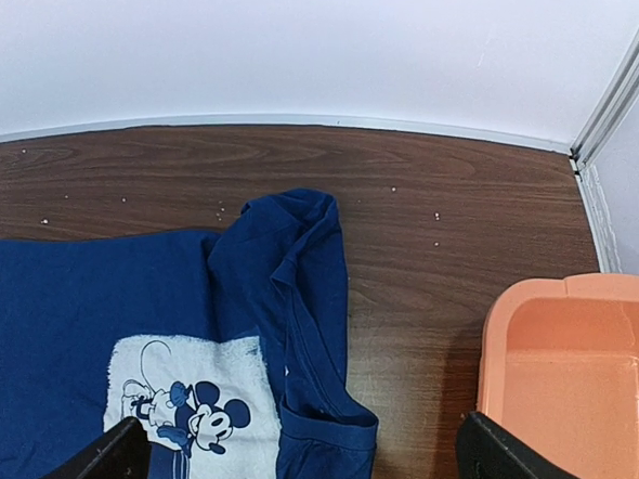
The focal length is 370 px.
The distance separating the orange tub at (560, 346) from the fingertips is 12.8 inches.
In the pointing direction, the distance still to close between the jaws and the navy T-shirt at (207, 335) is 8.2 inches.
